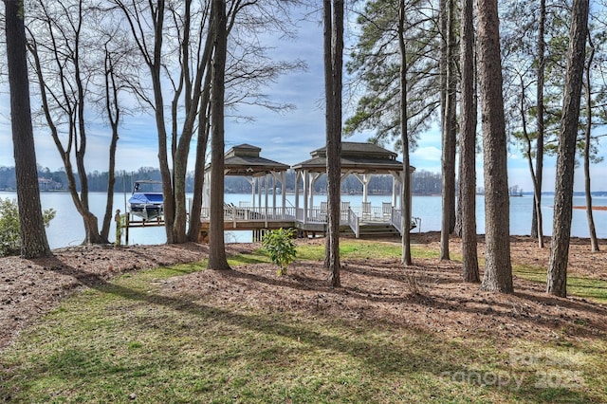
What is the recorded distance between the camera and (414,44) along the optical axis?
34.1 feet

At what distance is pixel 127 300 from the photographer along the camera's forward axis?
5070mm

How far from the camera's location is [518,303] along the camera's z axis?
4.55 metres

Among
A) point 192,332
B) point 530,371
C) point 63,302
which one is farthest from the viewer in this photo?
point 63,302

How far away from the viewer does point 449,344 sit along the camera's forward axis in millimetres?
3525

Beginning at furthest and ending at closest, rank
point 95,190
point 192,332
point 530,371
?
point 95,190 > point 192,332 > point 530,371

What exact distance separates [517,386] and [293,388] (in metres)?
1.84

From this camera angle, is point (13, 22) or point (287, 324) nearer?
point (287, 324)

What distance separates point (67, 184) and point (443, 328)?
12829mm

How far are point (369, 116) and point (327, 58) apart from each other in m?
8.61

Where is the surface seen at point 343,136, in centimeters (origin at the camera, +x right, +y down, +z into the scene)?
(176, -288, 1477)

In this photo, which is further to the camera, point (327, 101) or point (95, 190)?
point (95, 190)

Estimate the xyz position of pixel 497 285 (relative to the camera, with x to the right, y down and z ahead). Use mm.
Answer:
(2904, 1257, 5055)

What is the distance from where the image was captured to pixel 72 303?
15.9ft

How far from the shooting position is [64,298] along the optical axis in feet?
16.7

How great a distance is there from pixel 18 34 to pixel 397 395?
9795mm

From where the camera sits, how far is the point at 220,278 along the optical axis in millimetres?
6203

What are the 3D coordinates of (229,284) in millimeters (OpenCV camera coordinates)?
(-1255, 1416, 5762)

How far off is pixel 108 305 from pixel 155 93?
820 centimetres

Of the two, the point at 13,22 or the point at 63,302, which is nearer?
the point at 63,302

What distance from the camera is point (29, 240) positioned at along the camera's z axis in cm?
738

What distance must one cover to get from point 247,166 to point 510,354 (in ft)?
43.3

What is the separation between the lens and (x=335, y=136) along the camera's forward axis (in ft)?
18.6
